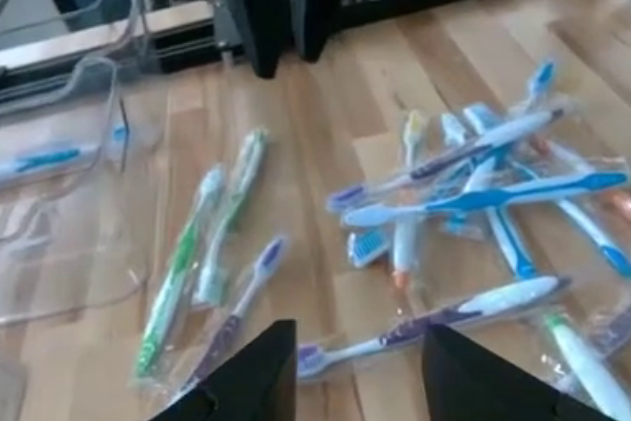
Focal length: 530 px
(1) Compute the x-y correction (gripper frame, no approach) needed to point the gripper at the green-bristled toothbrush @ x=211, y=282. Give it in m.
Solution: left 0.083 metres / down 0.082 metres
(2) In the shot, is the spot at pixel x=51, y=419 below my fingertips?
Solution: yes
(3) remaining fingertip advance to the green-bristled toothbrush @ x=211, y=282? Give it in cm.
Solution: approximately 24.2 centimetres
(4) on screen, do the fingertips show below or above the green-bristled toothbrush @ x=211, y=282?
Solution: below
